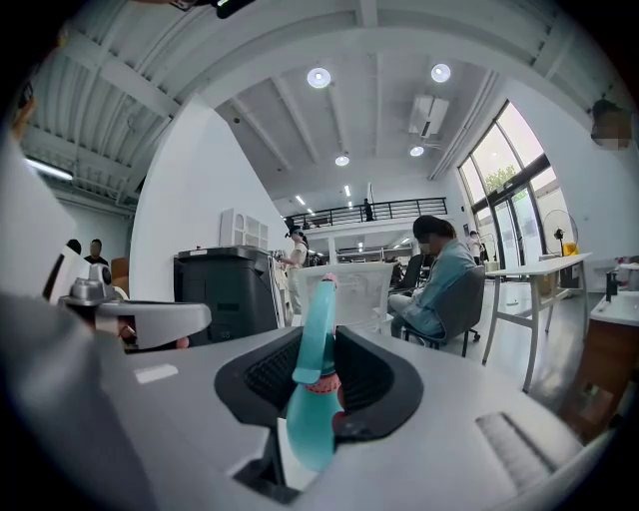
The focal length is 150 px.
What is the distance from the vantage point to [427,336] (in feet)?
2.327

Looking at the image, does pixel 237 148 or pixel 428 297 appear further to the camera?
pixel 237 148

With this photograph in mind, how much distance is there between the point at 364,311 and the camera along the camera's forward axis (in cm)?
69.9

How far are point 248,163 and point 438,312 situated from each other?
3784 mm

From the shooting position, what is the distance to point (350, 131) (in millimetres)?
4027

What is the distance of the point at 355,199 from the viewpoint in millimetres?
5769

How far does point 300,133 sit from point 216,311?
5.527 meters

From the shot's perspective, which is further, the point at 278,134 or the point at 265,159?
the point at 265,159

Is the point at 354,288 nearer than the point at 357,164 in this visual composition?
Yes

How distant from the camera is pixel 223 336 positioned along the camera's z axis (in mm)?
670

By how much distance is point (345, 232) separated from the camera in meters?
5.298

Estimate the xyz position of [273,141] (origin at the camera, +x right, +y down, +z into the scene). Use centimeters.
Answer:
(-168.7, -394.8, 443.2)

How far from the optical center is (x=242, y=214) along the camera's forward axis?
7.323 feet

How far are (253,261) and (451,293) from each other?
3.587 ft

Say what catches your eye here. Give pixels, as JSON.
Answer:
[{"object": "bottle", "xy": [311, 398]}]

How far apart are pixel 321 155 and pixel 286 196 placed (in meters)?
2.173

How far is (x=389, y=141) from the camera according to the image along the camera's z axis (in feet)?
13.493

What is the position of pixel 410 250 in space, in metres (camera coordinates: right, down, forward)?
(3.492, -0.146, 5.376)
